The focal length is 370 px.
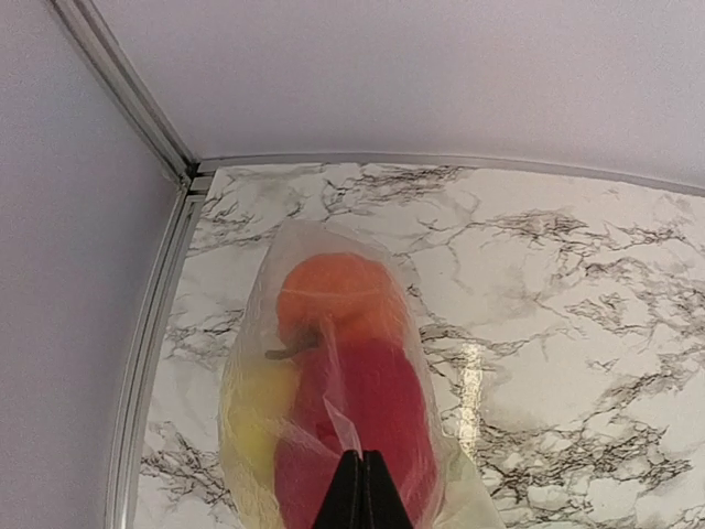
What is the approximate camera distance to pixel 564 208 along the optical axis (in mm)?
356

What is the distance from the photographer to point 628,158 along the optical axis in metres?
0.350

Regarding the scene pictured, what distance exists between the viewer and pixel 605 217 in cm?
34.4

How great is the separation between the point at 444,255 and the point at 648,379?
0.241 m

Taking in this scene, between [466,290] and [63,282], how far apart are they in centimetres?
40.0

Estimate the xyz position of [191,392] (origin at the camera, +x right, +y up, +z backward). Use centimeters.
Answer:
(-16.5, -11.8, -32.6)

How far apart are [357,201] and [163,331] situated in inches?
10.02

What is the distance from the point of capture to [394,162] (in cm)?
40.5

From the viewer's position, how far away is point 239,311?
35.5 centimetres

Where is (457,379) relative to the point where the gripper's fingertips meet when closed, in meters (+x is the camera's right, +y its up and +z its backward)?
(0.083, -0.039, -0.210)

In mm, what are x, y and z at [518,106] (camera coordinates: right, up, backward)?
(162, 169, -331)

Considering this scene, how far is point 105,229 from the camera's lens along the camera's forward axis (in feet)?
1.148

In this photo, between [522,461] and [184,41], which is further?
[184,41]

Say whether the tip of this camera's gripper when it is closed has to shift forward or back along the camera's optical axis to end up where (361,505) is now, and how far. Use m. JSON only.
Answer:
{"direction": "back", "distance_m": 0.023}

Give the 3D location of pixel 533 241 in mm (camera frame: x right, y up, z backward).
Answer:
(175, 30, -344)

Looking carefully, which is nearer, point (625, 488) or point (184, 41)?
point (625, 488)

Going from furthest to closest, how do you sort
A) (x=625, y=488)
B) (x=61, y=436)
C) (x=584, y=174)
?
(x=584, y=174)
(x=61, y=436)
(x=625, y=488)

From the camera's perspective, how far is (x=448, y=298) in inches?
13.13

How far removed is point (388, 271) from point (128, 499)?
14.35 inches

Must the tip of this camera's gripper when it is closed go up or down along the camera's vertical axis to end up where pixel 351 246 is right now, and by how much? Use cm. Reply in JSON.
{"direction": "up", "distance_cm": 7.9}

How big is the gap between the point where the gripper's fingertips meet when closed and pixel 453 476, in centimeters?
22.3

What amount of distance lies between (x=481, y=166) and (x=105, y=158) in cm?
42.7

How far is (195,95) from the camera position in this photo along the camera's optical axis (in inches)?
14.27

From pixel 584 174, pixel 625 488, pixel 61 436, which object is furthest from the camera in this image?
pixel 584 174

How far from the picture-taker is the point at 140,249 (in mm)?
408

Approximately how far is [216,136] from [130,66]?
14.3 cm

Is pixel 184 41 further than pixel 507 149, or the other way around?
pixel 507 149
